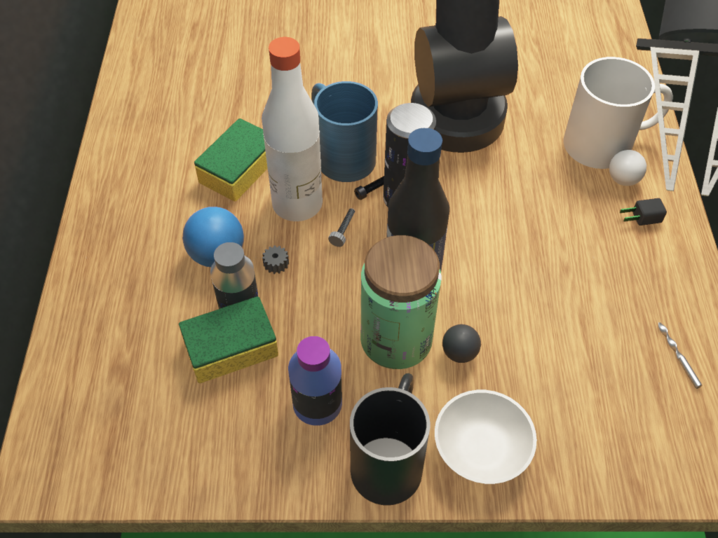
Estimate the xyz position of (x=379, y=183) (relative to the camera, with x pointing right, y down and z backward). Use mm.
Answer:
(25, -102, -1016)

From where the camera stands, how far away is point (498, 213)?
100.3 centimetres

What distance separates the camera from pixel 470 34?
0.953 metres

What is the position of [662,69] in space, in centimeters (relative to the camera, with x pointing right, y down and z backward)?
(60.5, -39.8, -169.5)

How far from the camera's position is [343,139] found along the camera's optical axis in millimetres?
971

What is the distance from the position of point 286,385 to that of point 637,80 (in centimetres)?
55.1

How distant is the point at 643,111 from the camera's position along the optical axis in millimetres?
982

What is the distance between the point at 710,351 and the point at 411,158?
0.395 metres

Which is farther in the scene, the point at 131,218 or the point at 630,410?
the point at 131,218

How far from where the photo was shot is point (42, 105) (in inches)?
43.73

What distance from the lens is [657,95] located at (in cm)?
56.7

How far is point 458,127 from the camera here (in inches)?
40.82

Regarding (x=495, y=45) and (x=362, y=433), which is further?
(x=495, y=45)

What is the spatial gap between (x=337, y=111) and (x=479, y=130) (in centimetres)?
17.3

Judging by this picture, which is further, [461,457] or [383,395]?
[461,457]

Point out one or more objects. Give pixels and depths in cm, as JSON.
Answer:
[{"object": "bolt", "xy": [339, 235], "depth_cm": 95.9}, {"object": "charger", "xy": [646, 211], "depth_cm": 97.6}]

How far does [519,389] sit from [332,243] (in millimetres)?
268

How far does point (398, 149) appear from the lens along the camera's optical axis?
91.2 cm
